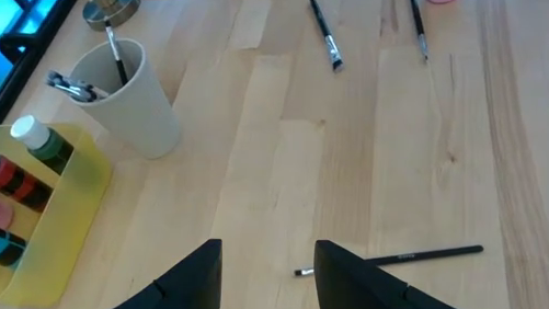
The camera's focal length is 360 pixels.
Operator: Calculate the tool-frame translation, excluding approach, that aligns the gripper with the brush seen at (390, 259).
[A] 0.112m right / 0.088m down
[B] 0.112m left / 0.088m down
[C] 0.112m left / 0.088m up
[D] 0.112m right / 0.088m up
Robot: [A]
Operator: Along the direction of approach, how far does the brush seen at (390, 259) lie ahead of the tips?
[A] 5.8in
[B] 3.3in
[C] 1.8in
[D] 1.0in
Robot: [A]
